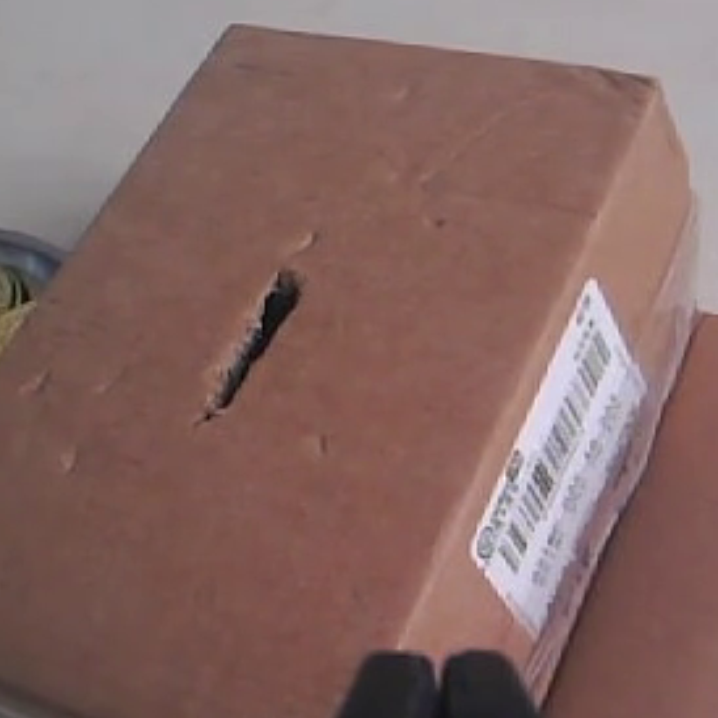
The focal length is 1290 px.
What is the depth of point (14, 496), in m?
0.298
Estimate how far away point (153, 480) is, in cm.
29.1
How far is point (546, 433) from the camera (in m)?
0.293
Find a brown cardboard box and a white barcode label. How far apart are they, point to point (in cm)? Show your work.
Brown cardboard box: pixel (362, 294), depth ≈ 30.5 cm
White barcode label: pixel (572, 441), depth ≈ 30.5 cm
Gap across the image ≈ 6.1 cm
Depth gap = 30.5 − 30.5 = 0.0 cm
Total distance = √(gap across the image² + depth gap²) = √(6.1² + 0.0²) = 6.1 cm
